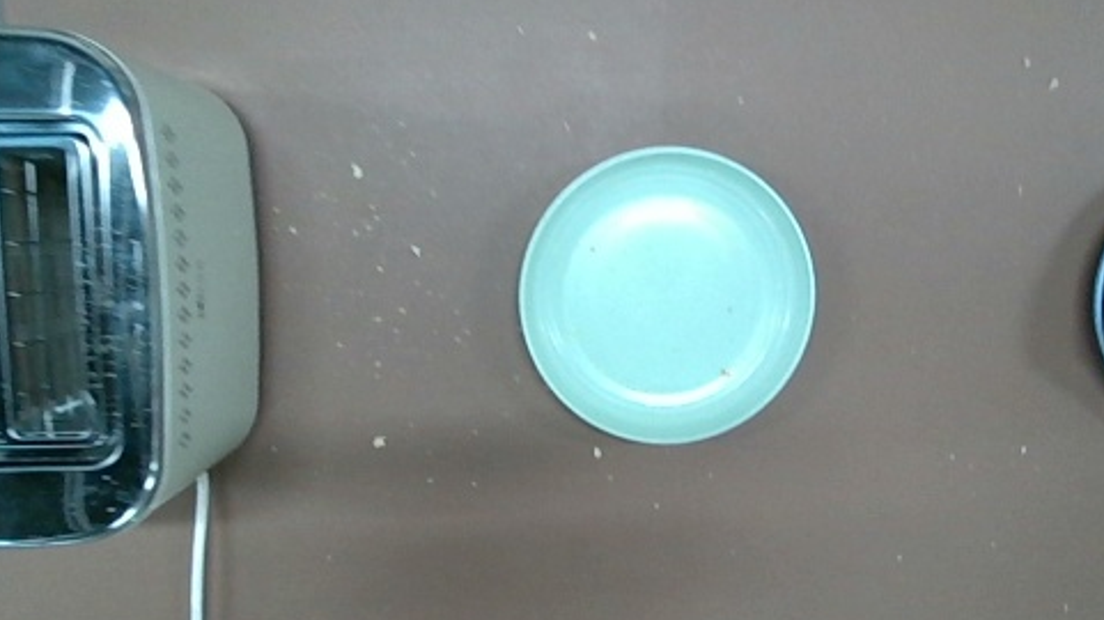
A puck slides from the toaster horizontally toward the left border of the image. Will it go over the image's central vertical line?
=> no
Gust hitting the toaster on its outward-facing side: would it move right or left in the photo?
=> right
